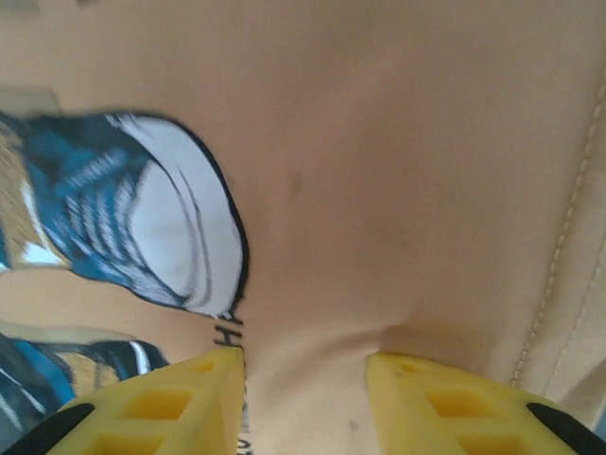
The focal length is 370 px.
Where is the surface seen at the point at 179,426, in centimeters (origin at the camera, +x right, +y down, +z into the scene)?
(-2.0, 3.2, 5.8)

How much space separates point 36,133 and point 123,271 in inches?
1.41

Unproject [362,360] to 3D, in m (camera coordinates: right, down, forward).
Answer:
(0.014, 0.033, 0.091)

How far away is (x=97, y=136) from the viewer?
3.03 inches

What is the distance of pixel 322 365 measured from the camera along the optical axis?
9.4 centimetres

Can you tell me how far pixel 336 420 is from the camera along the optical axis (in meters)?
0.103

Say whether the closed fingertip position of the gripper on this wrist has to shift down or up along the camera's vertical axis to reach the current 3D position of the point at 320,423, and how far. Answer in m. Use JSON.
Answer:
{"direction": "down", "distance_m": 0.021}

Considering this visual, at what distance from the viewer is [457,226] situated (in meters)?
0.069

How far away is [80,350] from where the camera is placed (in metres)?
0.104

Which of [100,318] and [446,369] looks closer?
[446,369]

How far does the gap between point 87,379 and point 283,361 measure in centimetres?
6.1

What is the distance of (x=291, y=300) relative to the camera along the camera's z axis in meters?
0.086

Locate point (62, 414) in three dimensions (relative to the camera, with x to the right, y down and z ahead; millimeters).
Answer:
(-40, 31, 61)

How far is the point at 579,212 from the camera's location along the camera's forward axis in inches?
2.59

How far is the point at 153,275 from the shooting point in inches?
3.56

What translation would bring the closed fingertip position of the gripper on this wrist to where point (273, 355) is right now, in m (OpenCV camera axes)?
(-0.009, -0.001, 0.003)

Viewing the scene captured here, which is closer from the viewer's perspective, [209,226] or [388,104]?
[388,104]

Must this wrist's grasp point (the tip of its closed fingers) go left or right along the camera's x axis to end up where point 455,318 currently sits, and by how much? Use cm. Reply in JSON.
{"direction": "right", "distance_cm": 3.2}

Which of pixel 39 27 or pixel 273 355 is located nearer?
pixel 39 27

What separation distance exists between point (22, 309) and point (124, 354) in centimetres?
2.9

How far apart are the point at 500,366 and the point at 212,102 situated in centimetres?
8.5

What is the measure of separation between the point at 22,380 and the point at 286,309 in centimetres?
9.6

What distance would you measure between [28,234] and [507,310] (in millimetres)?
111

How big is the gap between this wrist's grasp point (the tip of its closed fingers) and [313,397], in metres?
0.014

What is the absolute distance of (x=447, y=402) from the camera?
7.1 centimetres
